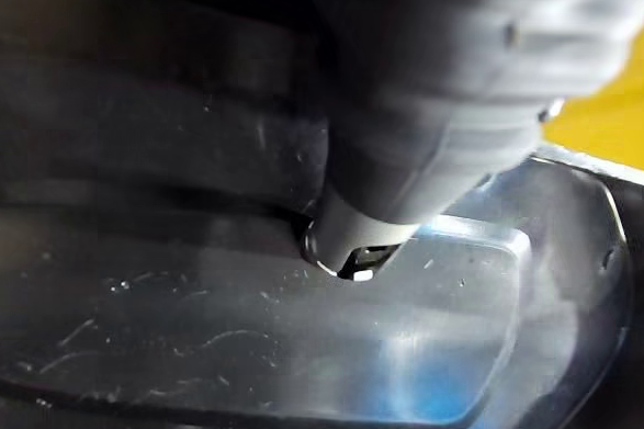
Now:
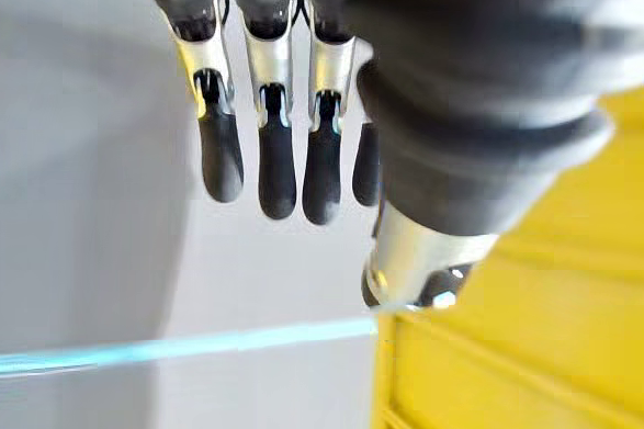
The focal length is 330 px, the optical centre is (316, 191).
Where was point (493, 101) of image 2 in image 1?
moved
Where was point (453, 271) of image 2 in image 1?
on the gripper
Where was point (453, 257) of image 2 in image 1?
on the gripper
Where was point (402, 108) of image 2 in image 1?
on the gripper
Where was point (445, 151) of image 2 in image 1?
on the gripper
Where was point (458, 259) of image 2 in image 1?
on the gripper
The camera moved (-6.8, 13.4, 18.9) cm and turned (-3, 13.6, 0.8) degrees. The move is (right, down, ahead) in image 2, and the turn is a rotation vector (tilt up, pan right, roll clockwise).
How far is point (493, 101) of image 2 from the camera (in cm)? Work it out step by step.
Match in image 1: it moved, so can't triangulate
Depth by eye ≈ 4.8 cm
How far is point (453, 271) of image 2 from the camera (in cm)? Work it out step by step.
Match in image 1: it moves with the camera, so can't triangulate
Depth by eye ≈ 7.8 cm
